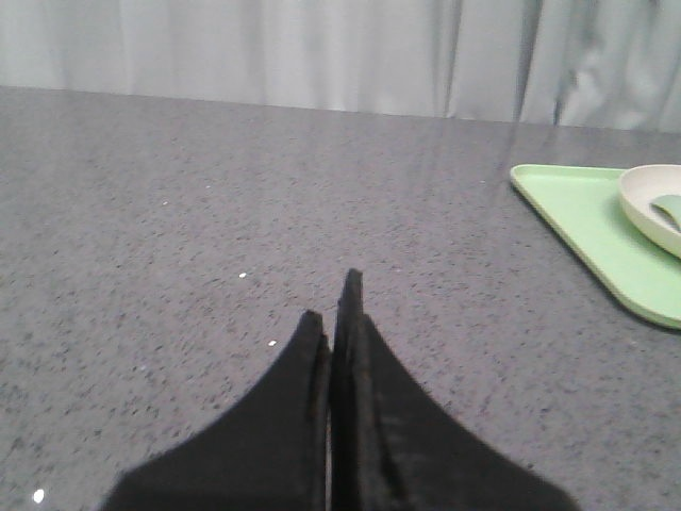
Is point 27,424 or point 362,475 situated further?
point 27,424

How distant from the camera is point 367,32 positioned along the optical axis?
684 millimetres

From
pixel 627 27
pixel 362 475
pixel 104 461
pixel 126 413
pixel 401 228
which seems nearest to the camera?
pixel 362 475

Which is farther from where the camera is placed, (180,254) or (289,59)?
(289,59)

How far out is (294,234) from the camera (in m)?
0.42

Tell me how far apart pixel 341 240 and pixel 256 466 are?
35.6cm

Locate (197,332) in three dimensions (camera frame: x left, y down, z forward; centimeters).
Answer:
(8.5, 5.9, 30.7)

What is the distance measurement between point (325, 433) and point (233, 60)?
67.4 centimetres

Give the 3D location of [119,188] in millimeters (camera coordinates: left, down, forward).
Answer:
(195, -38, 461)

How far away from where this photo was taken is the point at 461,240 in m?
0.43

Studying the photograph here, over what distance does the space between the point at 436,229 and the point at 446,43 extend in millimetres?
358

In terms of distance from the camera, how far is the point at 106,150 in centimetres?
53.2

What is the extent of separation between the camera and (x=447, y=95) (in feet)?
2.41

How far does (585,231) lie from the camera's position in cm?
45.8

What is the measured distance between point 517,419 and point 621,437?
5.2 centimetres

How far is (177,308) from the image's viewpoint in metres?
0.33

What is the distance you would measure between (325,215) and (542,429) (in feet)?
0.81

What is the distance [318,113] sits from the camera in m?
0.71

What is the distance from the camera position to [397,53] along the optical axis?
0.70 m

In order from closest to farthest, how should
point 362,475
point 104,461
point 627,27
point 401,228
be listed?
point 362,475 → point 104,461 → point 401,228 → point 627,27

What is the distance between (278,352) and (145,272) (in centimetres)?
12.1

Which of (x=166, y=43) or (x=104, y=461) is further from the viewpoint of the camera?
(x=166, y=43)

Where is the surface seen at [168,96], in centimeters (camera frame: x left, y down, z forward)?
(23.4, -18.3, 71.1)
